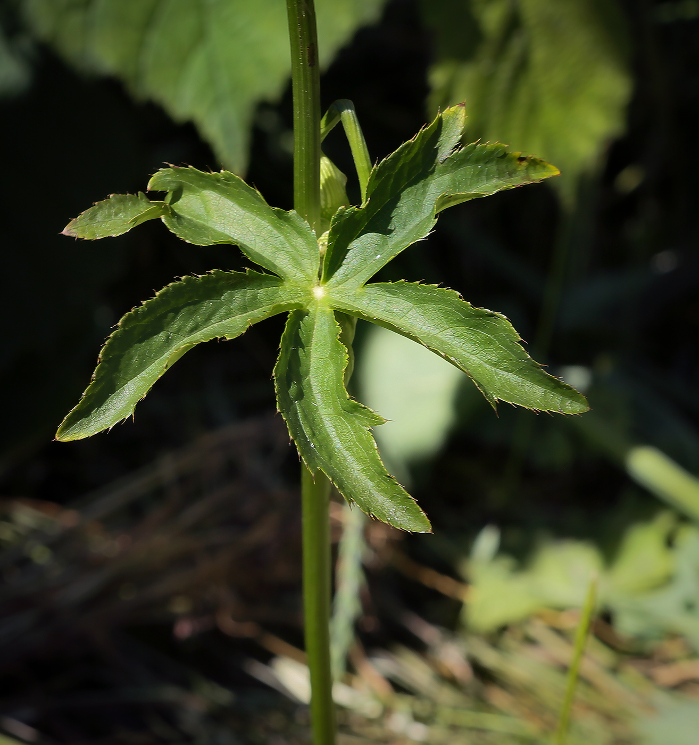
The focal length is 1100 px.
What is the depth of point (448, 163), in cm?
16.3
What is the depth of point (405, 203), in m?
0.17
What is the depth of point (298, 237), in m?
0.17
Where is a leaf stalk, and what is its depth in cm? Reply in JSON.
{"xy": [352, 137], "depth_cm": 16.4}
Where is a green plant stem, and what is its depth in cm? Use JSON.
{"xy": [318, 602], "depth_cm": 18.4}
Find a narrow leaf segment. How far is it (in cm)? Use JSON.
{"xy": [462, 342], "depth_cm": 16.0}
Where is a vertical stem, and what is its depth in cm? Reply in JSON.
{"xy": [307, 485], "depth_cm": 17.3}
